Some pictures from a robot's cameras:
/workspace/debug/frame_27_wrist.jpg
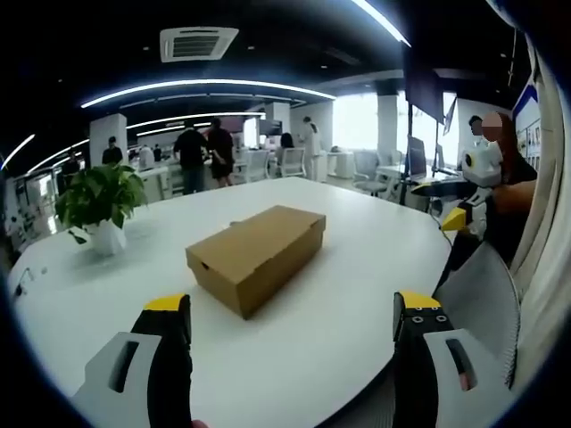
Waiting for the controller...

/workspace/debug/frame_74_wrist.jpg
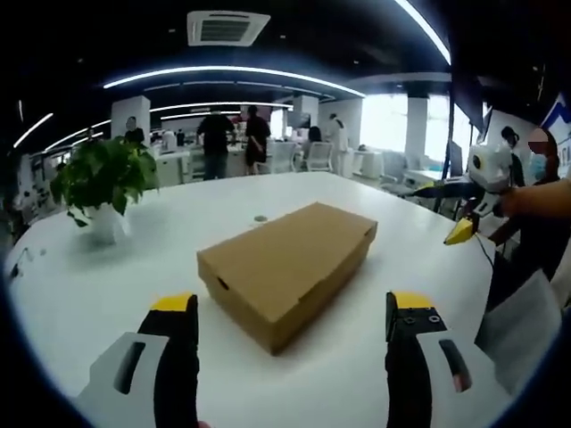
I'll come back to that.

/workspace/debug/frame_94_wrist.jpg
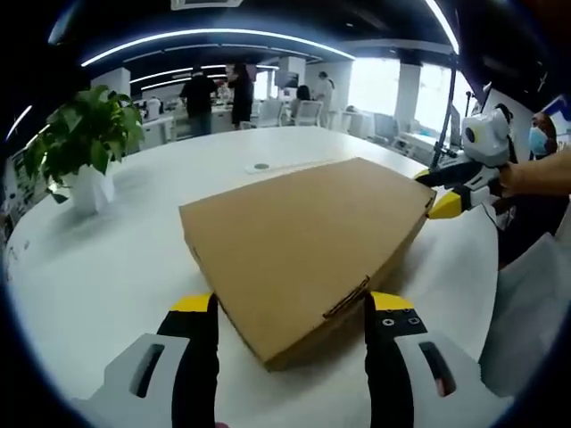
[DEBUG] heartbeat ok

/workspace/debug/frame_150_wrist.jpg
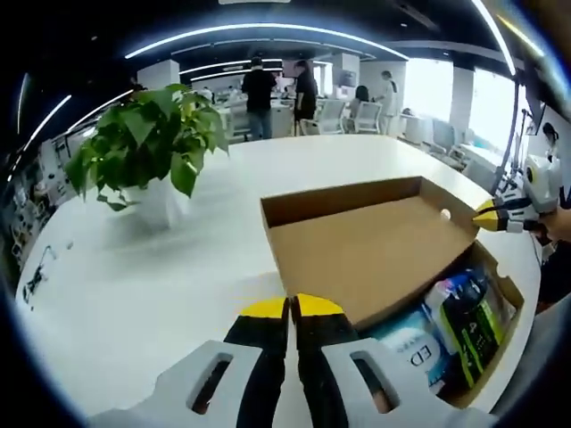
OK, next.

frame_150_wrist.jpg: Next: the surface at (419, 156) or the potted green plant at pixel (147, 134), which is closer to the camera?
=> the potted green plant at pixel (147, 134)
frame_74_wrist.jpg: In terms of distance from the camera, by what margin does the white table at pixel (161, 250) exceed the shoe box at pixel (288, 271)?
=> roughly 15.3 cm
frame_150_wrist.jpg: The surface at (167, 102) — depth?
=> roughly 20.2 cm
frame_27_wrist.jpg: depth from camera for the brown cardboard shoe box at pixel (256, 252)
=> roughly 31.7 cm
